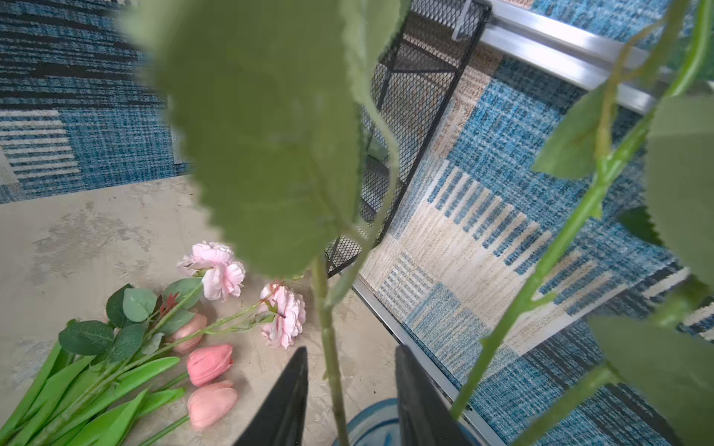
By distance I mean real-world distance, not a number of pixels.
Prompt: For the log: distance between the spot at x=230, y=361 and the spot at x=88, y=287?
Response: 20.8 cm

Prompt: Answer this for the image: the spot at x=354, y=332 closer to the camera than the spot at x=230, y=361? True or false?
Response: False

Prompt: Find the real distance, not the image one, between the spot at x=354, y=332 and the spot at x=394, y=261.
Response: 12.5 cm

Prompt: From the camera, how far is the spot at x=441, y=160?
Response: 33.3 cm

